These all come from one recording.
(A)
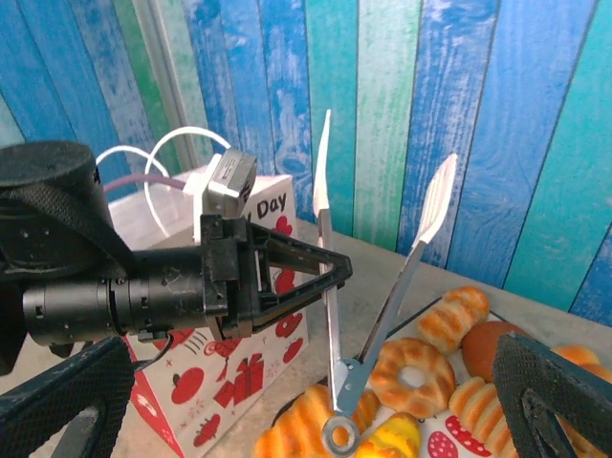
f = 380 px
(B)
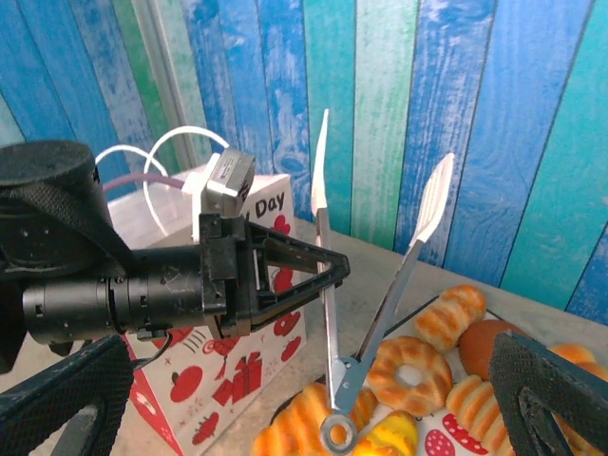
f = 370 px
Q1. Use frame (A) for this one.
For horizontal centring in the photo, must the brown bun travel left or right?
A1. left

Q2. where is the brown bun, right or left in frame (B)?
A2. right

